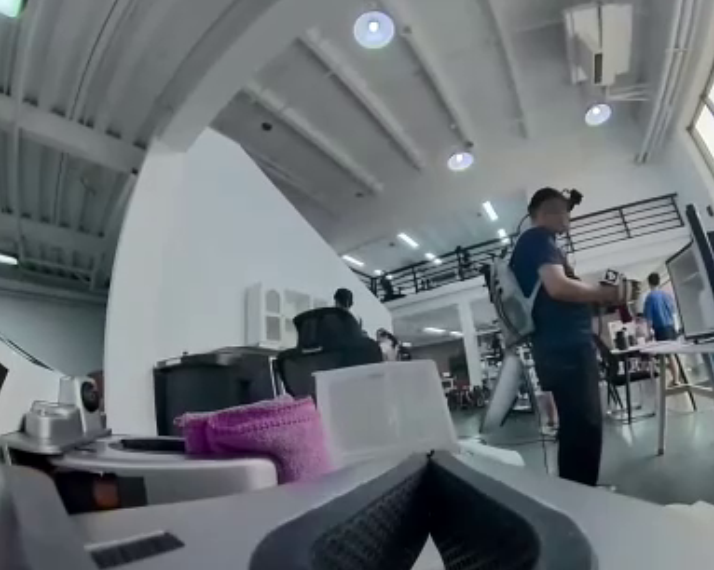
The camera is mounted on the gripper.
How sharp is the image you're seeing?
Rather soft and slightly blurry.
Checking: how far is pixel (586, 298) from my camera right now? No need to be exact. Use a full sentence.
The camera sees pixel (586, 298) at a depth of 0.9 meters.
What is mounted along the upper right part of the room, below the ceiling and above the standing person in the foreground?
It is a dark metal railing along an upper level.
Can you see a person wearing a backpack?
Yes, on the right.
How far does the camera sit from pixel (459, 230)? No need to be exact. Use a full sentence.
The camera is separated from pixel (459, 230) by 6.9 meters.
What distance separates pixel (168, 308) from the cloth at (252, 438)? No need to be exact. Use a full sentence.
The 3D distance between pixel (168, 308) and the cloth at (252, 438) comes to 2.5 meters.
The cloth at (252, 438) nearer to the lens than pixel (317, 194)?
Yes.
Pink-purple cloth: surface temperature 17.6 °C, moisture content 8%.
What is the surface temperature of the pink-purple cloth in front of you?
17.6 °C
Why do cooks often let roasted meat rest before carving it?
Resting lets the juices settle so that less liquid runs out when the meat is cut.
